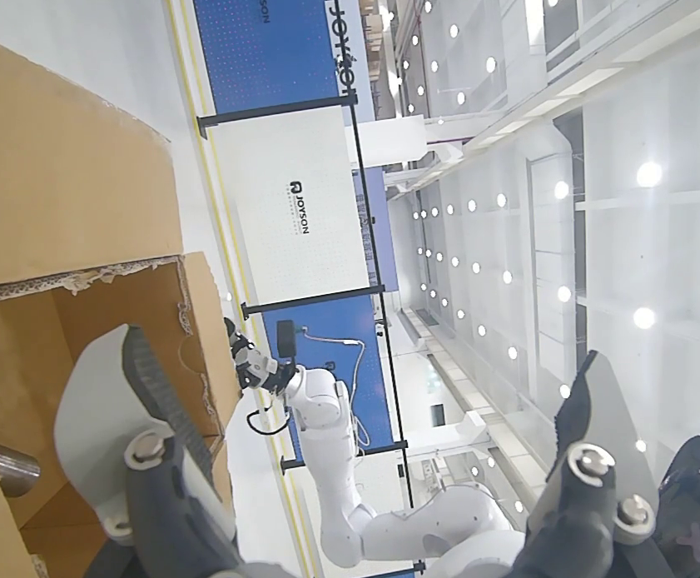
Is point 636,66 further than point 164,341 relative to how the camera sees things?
Yes

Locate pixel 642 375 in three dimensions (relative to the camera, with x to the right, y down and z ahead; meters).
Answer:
(3.487, 0.998, 4.344)

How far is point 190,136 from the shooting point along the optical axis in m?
2.770

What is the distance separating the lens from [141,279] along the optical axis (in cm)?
47.0

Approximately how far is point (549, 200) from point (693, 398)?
3256 mm

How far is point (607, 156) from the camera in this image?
463.8 centimetres

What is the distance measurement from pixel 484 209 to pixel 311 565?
6.495 meters

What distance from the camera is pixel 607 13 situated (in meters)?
4.142

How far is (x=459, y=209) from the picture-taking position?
8236 mm

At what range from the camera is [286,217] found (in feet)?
9.773

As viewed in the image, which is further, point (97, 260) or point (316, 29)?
point (316, 29)

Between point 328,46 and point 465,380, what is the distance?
256.15 inches

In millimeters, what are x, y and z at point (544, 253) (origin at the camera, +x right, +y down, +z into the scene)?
(2981, -555, 5976)

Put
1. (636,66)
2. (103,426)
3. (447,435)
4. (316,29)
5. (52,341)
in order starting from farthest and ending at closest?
(447,435) → (636,66) → (316,29) → (52,341) → (103,426)

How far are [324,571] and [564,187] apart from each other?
5524mm

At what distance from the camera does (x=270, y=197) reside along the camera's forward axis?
9.727ft

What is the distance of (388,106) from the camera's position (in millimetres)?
8997
